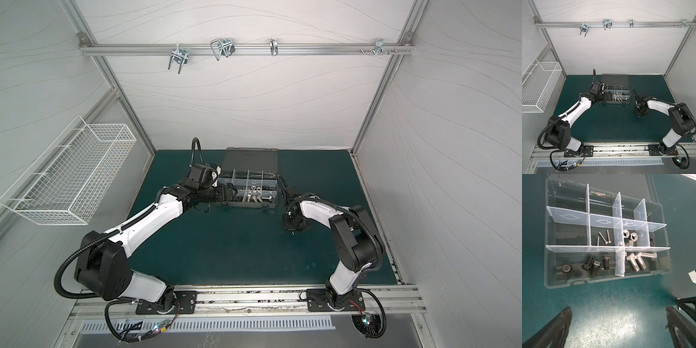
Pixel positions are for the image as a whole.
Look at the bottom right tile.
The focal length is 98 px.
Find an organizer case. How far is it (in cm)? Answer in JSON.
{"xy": [547, 264], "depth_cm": 16.6}
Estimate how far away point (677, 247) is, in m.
0.371
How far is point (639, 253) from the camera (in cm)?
27.0
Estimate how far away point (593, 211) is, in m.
0.258
